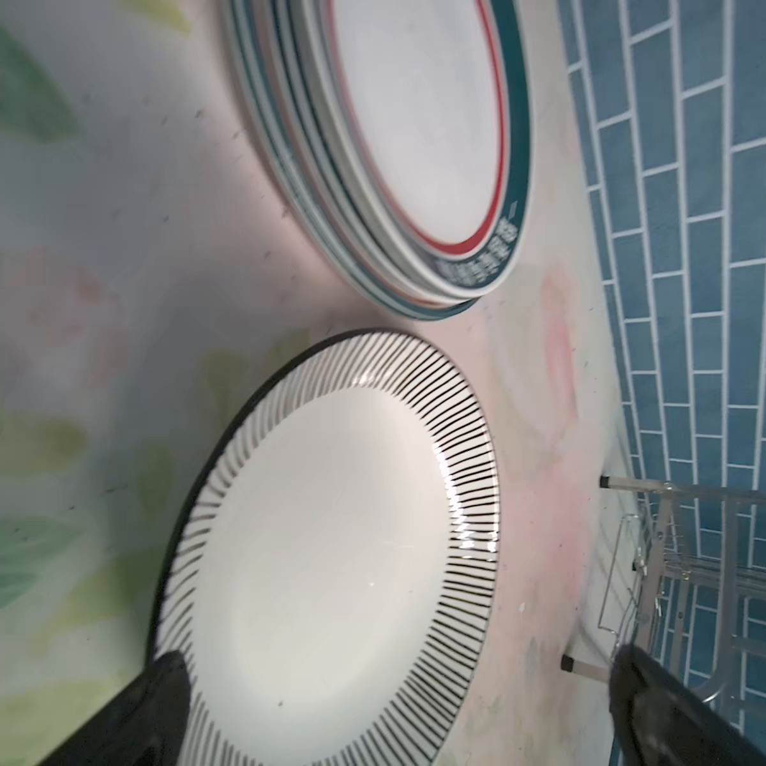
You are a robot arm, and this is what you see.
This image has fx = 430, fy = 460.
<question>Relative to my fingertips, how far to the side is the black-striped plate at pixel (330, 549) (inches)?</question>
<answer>1.3 left</answer>
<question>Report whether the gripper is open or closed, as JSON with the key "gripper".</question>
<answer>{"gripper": "open"}</answer>
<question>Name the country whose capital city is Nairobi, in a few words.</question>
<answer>Kenya</answer>
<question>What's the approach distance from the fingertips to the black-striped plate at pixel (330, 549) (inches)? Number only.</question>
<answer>3.7</answer>
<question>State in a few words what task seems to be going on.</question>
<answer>Picking up or stacking plates</answer>
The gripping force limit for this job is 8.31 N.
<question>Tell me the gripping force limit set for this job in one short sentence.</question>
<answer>The gripping force limit is 8.31 N.</answer>
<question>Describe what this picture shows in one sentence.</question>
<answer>A white plate with a black striped rim lies on a floral-patterned surface beside a stack of plates, with a metal rack and blue brick-pattern tiles at the right and dark gripper tips at the bottom.</answer>
